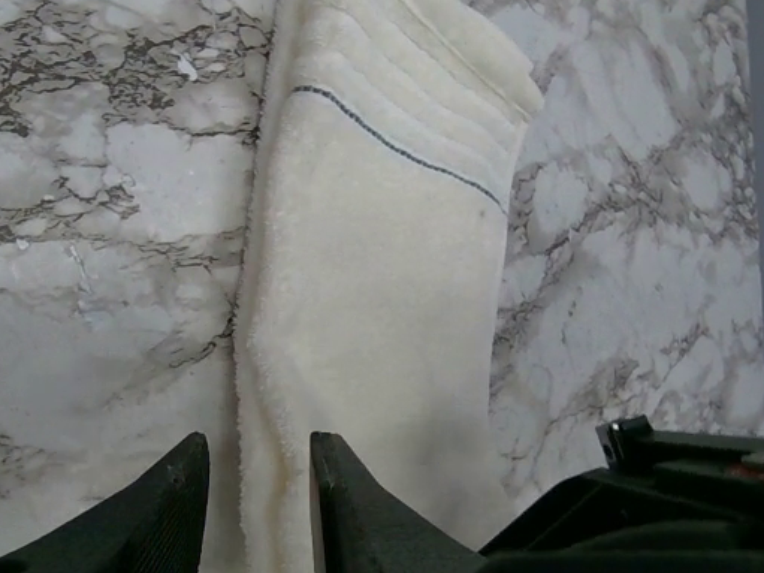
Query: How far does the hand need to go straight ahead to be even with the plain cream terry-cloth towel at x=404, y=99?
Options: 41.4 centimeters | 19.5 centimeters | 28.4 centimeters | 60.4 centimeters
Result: 19.5 centimeters
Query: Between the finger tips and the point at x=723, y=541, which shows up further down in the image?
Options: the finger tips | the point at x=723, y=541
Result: the point at x=723, y=541
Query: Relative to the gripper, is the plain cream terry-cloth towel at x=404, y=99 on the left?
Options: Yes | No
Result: No
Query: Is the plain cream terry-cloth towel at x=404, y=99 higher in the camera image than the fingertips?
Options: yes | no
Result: yes
